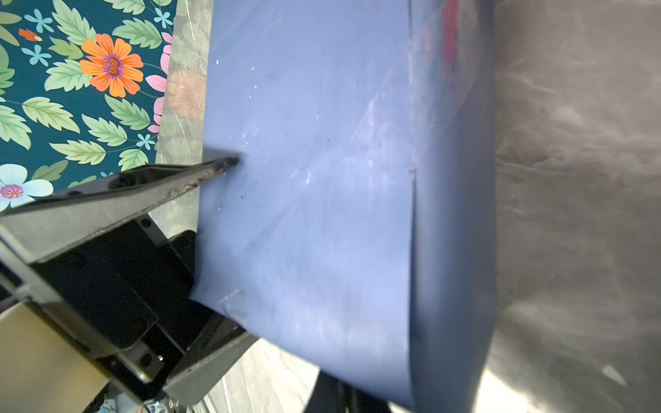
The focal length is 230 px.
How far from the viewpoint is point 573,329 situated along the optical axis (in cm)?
8.9

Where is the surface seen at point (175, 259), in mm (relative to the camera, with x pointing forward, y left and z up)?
(145, 108, -35)

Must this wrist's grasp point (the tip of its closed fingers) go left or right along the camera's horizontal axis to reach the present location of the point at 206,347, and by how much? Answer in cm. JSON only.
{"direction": "left", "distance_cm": 7.4}

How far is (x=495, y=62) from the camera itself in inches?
4.36

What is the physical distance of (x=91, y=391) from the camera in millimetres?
109

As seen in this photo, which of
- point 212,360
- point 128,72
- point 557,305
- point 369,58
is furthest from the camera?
point 128,72

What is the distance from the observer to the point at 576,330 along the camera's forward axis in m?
0.089

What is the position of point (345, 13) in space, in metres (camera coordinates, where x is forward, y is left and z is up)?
(0.068, 0.000, 0.051)

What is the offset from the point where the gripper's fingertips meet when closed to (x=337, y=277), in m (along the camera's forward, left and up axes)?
(-0.032, 0.001, 0.031)

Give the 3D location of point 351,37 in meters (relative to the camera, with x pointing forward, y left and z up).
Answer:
(0.066, -0.002, 0.043)

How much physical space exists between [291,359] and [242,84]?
190mm

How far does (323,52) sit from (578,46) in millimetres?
104

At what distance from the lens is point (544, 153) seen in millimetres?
98

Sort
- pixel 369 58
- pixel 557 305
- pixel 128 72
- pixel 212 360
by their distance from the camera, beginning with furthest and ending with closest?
pixel 128 72 > pixel 212 360 > pixel 557 305 > pixel 369 58

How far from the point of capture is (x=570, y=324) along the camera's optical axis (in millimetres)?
90

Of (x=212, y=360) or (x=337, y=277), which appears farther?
(x=212, y=360)

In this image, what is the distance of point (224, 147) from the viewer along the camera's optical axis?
0.114m

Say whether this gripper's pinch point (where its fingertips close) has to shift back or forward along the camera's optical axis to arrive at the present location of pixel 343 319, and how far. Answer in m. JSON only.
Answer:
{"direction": "back", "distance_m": 0.034}

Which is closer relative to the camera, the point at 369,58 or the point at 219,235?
the point at 369,58

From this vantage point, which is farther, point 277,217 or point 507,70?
point 507,70

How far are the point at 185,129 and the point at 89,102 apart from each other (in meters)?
0.265

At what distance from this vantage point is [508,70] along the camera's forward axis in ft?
0.353

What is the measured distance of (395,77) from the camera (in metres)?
0.056

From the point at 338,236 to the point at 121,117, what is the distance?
67.0 centimetres

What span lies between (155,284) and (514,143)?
0.200 metres

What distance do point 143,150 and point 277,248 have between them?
25.64 inches

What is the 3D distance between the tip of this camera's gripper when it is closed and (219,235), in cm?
6.8
